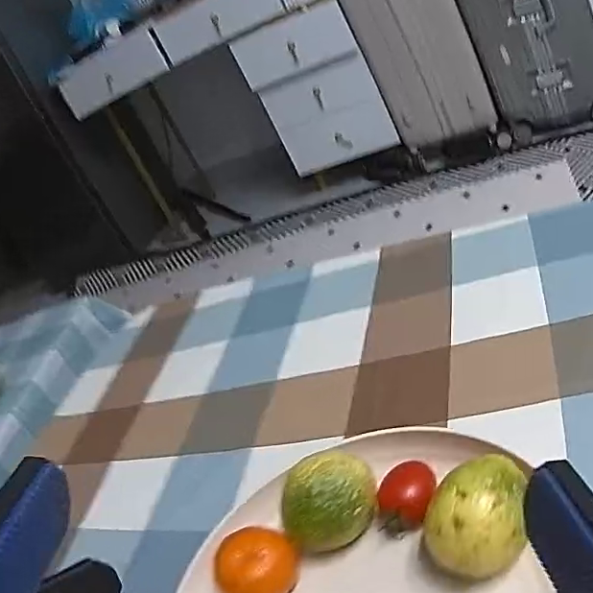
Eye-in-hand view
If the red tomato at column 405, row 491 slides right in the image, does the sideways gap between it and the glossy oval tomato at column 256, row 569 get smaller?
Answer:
No.
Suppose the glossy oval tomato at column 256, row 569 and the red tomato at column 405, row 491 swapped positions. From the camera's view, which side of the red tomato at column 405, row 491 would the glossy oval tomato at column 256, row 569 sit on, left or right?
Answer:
Right.
